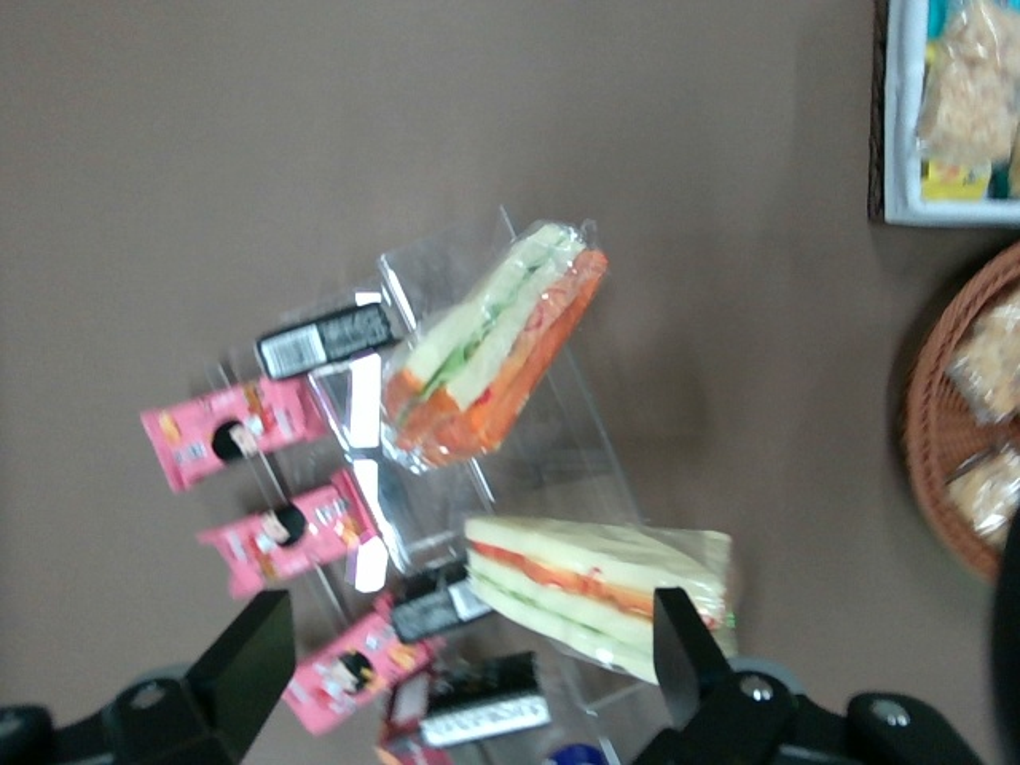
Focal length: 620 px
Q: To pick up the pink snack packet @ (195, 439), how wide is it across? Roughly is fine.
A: 51 mm
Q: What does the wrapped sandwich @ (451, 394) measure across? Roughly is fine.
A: 50 mm
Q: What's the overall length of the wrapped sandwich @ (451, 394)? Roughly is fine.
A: 150 mm
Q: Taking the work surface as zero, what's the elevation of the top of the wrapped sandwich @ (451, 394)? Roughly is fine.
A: 253 mm
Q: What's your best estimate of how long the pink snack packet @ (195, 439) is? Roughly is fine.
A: 116 mm
